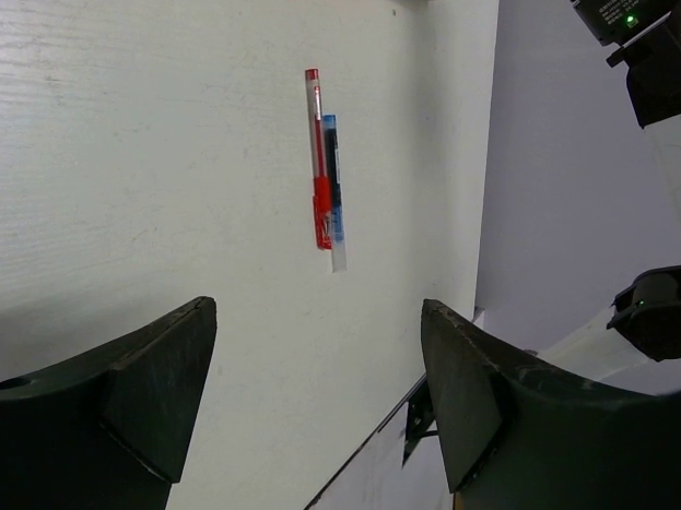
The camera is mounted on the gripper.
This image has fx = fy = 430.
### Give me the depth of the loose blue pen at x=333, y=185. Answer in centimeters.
around 37.5 centimeters

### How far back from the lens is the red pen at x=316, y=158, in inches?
around 14.0 inches

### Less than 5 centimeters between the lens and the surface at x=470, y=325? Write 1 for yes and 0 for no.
0

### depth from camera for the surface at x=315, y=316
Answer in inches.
around 15.5 inches

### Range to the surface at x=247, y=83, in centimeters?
around 28.3 centimeters

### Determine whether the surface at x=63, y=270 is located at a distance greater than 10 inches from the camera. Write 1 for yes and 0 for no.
0

